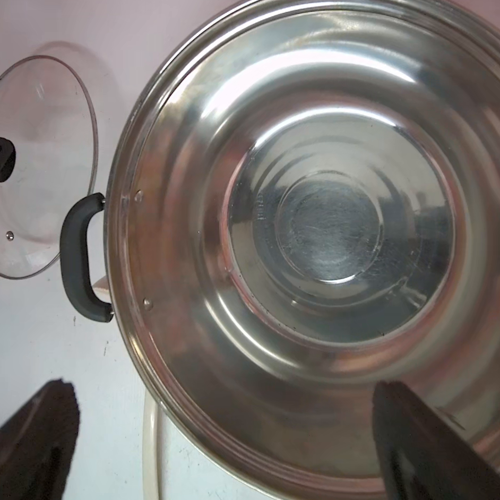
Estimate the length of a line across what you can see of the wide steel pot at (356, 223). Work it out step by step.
True size ≈ 23.8 cm
Edge pixels: (220, 464), (495, 29)
Apparent size = sqrt((495 - 220)^2 + (464 - 29)^2) = 515 px
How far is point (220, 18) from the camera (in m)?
0.22
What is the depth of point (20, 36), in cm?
49.2
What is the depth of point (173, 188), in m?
0.28
